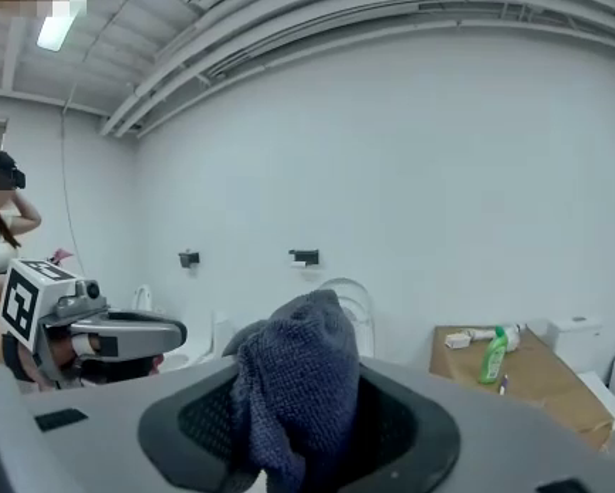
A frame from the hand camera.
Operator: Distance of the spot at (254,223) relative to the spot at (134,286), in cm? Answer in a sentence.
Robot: A string stretched from the spot at (134,286) to the spot at (254,223) would measure 184.5 centimeters.
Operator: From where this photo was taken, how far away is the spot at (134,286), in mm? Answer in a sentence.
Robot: Relative to the camera, the spot at (134,286) sits at a depth of 2071 millimeters.
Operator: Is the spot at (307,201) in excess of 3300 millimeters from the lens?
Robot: No
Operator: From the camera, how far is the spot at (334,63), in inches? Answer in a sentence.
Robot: The spot at (334,63) has a depth from the camera of 46.7 inches.
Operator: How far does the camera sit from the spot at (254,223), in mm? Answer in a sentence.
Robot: The distance between the lens and the spot at (254,223) is 1513 millimeters.
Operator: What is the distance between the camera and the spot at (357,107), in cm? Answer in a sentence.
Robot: From the lens, the spot at (357,107) is about 117.3 centimeters away.
